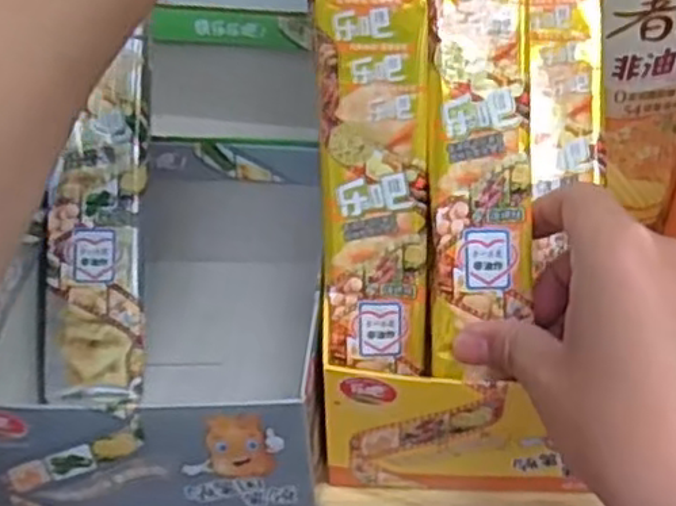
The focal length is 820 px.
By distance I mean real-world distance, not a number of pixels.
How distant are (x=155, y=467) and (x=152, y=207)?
0.598 feet

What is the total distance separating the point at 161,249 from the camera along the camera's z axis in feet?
1.546

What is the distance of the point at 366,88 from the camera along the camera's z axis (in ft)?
1.003

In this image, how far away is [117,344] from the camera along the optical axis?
15.41 inches

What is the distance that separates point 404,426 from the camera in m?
0.332

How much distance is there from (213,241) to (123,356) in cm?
10.3

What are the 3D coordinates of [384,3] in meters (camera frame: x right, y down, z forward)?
(0.017, -0.092, 0.297)

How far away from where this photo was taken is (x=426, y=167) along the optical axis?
12.43 inches

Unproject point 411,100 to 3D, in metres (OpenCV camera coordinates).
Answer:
(0.028, -0.058, 0.308)

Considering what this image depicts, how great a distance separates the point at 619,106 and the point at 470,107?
0.126 meters

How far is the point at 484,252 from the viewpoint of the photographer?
315 millimetres

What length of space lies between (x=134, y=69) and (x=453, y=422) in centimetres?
21.6

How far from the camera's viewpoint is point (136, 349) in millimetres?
392

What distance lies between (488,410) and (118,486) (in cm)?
14.5

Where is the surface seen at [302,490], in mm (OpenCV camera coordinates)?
(-12, 95, 339)

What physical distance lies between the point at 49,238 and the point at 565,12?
255 millimetres

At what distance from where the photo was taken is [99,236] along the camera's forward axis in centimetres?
39.0

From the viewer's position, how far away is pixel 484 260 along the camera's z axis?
316 mm
